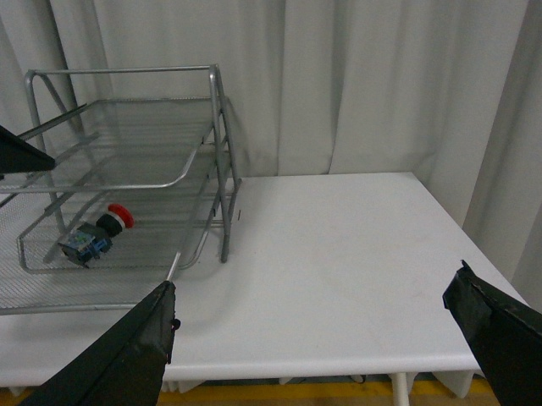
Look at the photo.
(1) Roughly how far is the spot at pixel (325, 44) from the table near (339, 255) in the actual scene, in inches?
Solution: 14.9 in.
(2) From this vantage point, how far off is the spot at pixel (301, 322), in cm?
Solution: 41.2 cm.
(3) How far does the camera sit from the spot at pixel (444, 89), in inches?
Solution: 25.8 in.
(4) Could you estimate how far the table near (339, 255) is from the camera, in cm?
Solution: 52.0 cm.
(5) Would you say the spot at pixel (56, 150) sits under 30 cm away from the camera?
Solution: No.
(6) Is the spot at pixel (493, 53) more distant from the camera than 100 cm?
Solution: No.
